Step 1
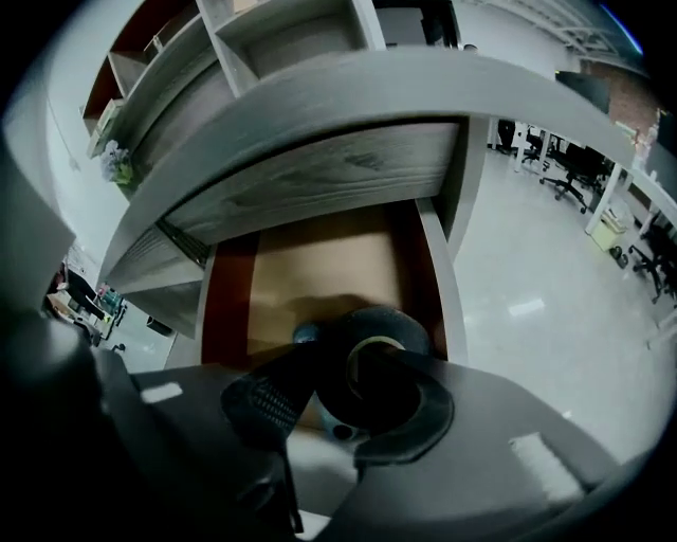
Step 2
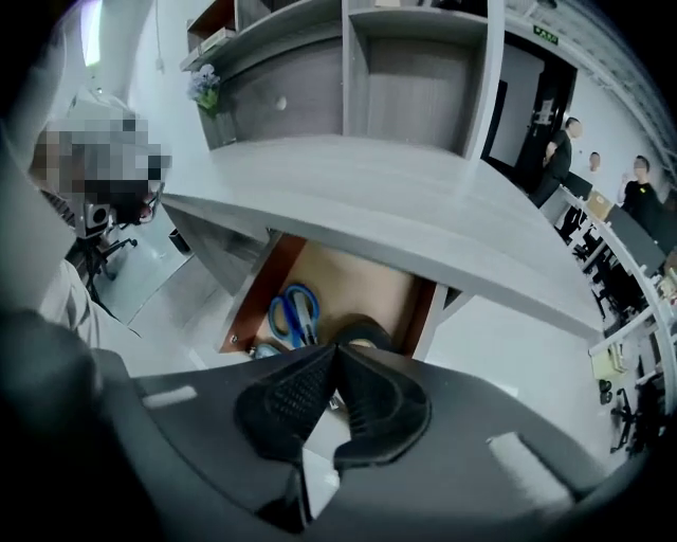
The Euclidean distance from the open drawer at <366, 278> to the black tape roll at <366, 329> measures 65 mm.
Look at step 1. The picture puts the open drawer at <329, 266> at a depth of 156 mm.
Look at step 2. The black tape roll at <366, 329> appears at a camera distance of 162 mm.
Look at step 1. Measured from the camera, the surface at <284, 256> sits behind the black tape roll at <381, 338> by 84 mm.
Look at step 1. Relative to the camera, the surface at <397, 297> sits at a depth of 131 mm.
